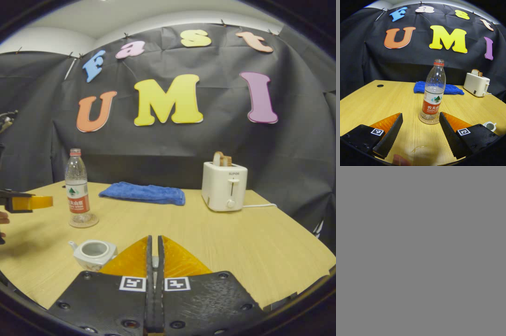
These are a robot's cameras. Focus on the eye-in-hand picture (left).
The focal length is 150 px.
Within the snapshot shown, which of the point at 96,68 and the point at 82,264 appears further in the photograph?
the point at 96,68

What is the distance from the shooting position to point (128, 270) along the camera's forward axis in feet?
0.246

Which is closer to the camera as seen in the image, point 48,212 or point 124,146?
point 48,212

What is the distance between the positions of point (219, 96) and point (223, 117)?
13.1 centimetres

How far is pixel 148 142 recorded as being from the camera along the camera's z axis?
74.0 centimetres

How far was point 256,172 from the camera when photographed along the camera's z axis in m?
0.619

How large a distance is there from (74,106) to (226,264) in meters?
1.274

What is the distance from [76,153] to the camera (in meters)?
0.339

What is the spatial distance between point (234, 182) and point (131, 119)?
63.0cm

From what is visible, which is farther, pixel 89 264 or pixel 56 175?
pixel 56 175

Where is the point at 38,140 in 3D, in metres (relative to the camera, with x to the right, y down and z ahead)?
(-0.971, -0.247, 0.779)

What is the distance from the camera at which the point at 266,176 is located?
0.597 m

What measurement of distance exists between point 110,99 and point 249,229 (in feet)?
3.322

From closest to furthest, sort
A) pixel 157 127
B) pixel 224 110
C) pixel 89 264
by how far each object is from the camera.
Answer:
pixel 89 264 < pixel 224 110 < pixel 157 127

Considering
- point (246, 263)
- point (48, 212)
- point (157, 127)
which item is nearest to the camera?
point (246, 263)

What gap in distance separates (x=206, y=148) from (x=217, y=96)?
0.299 m

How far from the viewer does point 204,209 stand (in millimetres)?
494

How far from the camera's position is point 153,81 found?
70.5cm

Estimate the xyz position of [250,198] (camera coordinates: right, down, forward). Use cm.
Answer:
(36.4, 14.7, 56.5)

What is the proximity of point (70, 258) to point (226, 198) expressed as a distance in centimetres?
46.7

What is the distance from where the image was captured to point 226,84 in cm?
58.1

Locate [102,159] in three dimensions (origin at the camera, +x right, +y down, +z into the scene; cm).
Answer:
(-38.4, -6.0, 81.3)

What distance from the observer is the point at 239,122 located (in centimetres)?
59.0
